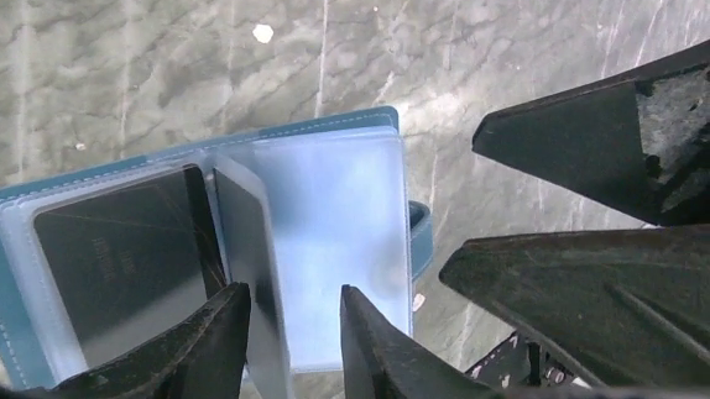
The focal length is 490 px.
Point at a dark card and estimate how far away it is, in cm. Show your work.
Pixel: (131, 251)
Edges: (60, 292), (215, 236)
Size in the image = √((215 − 60)² + (292 − 236)²) = 165 px
True size ≈ 5.2 cm
Depth = focal length × true size ÷ size in the image = 490 × 5.2 ÷ 165 = 15.4 cm
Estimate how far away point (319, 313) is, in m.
0.193
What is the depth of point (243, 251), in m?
0.156
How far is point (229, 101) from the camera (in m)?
0.175
